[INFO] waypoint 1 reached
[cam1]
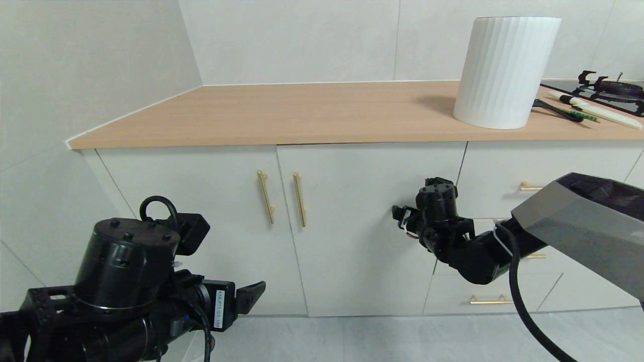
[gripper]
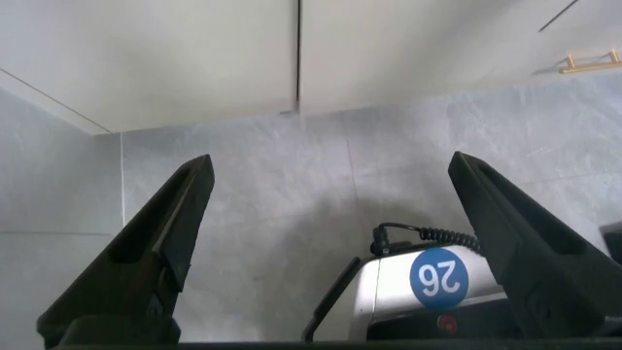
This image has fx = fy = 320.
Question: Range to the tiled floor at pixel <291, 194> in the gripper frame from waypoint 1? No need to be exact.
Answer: About 753 mm.

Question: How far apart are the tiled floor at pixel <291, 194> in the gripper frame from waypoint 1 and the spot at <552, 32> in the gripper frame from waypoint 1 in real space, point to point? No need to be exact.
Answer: About 599 mm.

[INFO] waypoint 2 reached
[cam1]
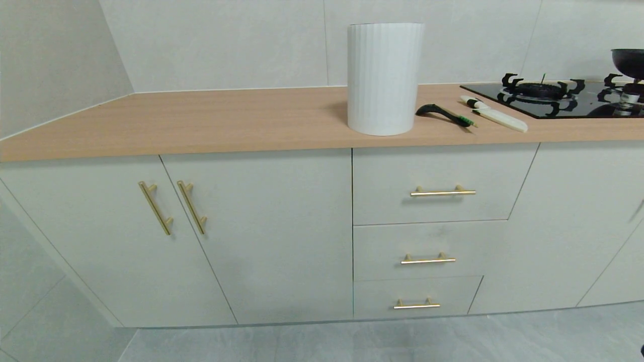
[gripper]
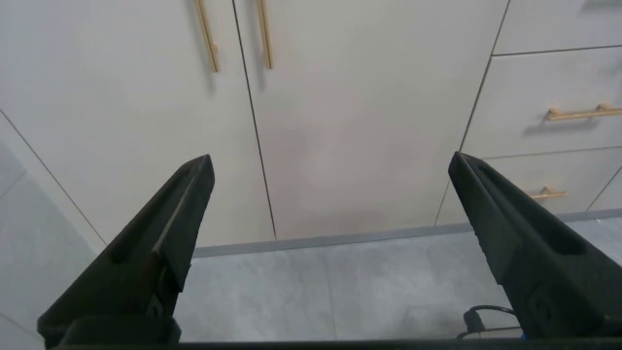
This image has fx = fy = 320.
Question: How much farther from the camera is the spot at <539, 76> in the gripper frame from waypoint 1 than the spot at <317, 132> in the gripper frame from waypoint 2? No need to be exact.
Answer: 179 mm.

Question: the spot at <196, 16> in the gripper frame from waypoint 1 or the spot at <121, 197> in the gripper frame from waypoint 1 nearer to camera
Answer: The spot at <196, 16> in the gripper frame from waypoint 1.

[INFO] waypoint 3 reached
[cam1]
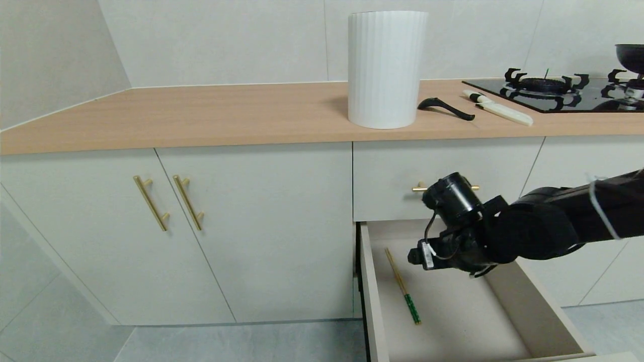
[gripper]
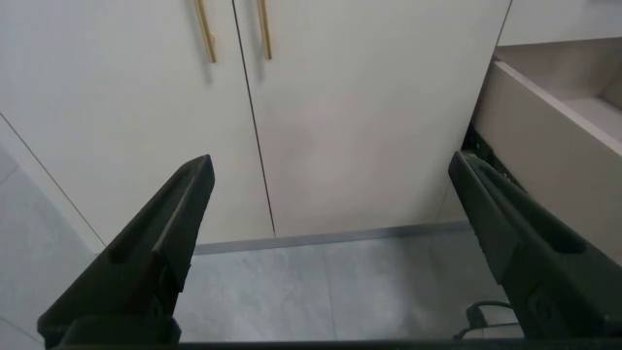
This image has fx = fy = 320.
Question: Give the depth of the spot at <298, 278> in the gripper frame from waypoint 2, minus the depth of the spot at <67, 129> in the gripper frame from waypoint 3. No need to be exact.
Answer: 287 mm.

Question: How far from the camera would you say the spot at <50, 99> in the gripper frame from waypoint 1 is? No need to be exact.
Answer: About 490 mm.

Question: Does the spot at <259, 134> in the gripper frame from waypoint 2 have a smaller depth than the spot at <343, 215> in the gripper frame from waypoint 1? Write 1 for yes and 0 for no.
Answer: 1

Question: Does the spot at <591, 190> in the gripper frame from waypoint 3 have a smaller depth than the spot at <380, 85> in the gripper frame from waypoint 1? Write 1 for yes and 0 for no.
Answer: 1

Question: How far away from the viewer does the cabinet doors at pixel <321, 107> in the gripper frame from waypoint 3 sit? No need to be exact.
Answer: About 543 mm.

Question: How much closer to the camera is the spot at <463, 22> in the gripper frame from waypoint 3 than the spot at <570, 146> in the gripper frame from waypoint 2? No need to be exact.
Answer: 198 mm.

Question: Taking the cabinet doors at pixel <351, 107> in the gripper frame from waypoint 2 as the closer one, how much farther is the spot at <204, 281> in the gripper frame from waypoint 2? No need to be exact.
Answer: About 258 mm.

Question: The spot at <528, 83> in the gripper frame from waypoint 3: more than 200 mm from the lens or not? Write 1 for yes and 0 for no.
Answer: 1

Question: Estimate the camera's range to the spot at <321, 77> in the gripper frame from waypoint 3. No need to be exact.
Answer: About 507 mm.

